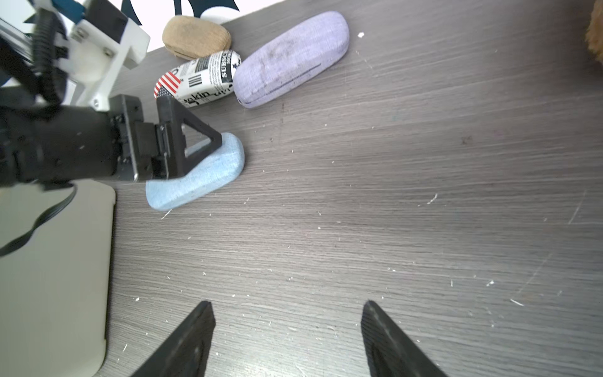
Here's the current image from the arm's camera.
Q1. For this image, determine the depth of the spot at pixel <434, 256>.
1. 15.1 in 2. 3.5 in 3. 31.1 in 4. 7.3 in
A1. 4

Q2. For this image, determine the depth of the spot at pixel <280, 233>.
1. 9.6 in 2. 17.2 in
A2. 1

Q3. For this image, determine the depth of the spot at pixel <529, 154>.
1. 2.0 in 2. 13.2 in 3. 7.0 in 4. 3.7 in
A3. 3

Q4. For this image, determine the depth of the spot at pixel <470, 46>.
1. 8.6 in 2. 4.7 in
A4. 1

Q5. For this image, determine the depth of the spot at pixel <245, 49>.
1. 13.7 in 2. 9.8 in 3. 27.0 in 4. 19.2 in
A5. 1

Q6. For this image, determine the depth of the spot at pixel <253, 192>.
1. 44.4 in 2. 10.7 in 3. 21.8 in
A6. 2

